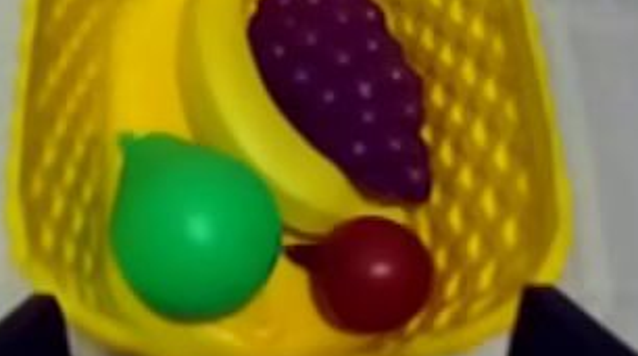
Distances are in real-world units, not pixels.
The estimated distance from the point at (351, 80) to the point at (136, 342) is 0.15 m.
The estimated distance from the point at (440, 73) to the point at (430, 354) is 0.15 m.
The estimated distance from the point at (549, 192) to the point at (516, 225) is 0.02 m.
From the viewpoint of this photo, the point at (136, 342) is 0.22 m away.
Out of the point at (430, 354) and the point at (516, 178), the one further from the camera is the point at (516, 178).
Relative to the camera, the point at (516, 225) sits at a depth of 0.29 m.
The point at (351, 80) sits 0.33 m from the camera.
